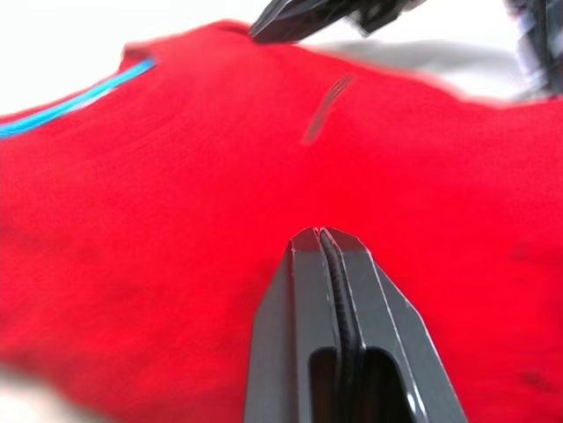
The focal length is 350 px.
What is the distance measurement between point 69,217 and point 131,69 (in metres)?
0.097

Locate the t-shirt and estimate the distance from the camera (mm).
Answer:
[177,221], 114 mm

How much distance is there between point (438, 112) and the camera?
140 mm

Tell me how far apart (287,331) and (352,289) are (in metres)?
0.015

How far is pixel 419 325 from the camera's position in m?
0.062

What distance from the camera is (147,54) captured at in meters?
0.183

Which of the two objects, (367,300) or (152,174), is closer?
(367,300)

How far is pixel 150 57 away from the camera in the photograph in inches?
7.06

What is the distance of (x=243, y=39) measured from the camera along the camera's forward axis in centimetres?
18.3

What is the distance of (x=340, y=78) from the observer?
159mm

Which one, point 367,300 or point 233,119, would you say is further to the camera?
point 233,119

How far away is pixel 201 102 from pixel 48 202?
2.90 inches

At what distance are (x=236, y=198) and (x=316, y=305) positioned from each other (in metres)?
0.066

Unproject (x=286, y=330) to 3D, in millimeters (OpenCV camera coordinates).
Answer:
(1, 21, 61)

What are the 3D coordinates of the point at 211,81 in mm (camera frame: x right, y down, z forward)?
(-33, -61, 164)

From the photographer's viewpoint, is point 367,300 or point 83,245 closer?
point 367,300

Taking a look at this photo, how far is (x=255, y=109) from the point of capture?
5.92 inches

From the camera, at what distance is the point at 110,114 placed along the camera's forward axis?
0.155m
